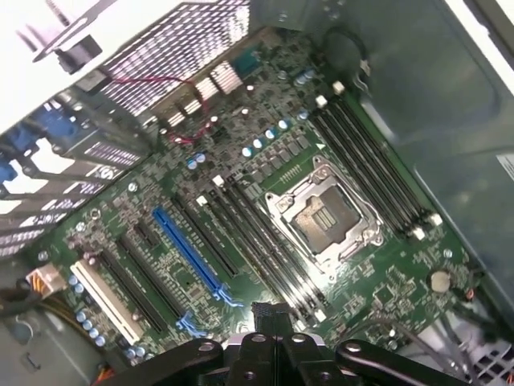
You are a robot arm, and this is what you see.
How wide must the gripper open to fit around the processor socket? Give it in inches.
3 inches
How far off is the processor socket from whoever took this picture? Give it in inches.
The camera is 12 inches from the processor socket.
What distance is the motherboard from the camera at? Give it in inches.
Maybe 11 inches.
